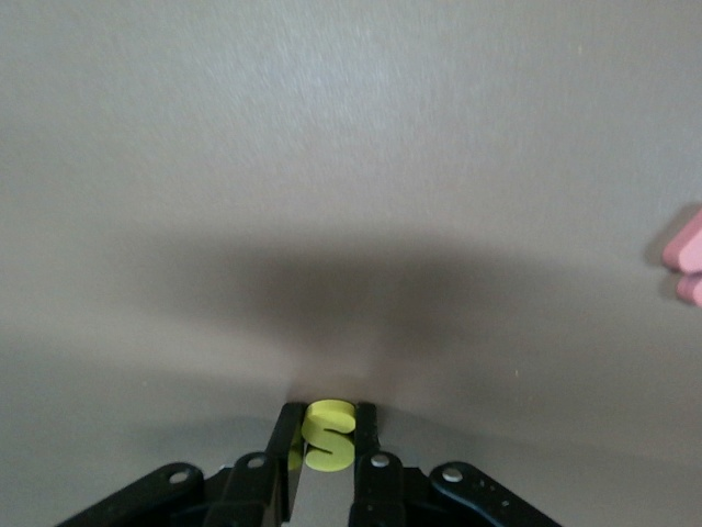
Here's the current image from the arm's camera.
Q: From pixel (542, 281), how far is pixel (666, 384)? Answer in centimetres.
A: 6.3
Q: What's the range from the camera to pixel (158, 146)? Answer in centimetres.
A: 13.6
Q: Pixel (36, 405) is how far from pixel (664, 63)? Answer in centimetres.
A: 24.2
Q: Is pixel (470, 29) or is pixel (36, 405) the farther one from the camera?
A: pixel (36, 405)
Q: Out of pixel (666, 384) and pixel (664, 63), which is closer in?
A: pixel (664, 63)
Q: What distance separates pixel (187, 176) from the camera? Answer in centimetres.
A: 13.8
